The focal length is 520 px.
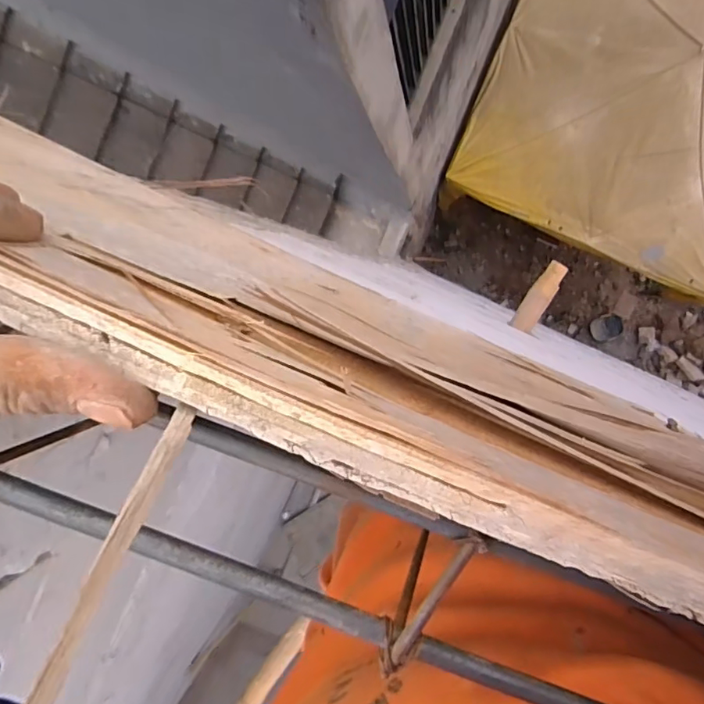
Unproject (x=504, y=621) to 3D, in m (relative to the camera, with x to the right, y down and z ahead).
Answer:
(0.079, 0.136, 0.258)

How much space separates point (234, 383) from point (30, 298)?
0.056 meters

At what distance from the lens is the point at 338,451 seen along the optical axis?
0.475ft

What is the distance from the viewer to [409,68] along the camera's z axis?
7.200 feet

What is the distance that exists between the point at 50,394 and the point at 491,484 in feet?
0.371

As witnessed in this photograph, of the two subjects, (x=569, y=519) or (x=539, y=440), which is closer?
(x=569, y=519)

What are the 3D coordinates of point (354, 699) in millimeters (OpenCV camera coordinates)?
(5, 151, 237)

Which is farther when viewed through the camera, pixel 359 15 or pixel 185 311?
pixel 359 15

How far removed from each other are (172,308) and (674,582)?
16.5 cm

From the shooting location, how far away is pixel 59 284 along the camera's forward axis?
0.153 metres

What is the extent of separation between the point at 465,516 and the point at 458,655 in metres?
0.070

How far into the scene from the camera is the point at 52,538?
34.29 inches

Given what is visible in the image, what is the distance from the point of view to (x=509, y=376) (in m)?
0.287

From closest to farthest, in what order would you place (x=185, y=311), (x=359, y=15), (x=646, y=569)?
(x=646, y=569), (x=185, y=311), (x=359, y=15)

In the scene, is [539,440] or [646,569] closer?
[646,569]

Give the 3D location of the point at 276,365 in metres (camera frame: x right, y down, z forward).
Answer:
(-0.019, 0.004, 0.158)

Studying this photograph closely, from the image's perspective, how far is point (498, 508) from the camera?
138mm

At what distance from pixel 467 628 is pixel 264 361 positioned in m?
0.193

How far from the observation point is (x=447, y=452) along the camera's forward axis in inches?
5.61

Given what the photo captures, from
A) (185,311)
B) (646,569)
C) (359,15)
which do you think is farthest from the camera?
(359,15)

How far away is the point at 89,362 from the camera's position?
0.149 m

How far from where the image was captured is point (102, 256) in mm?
192
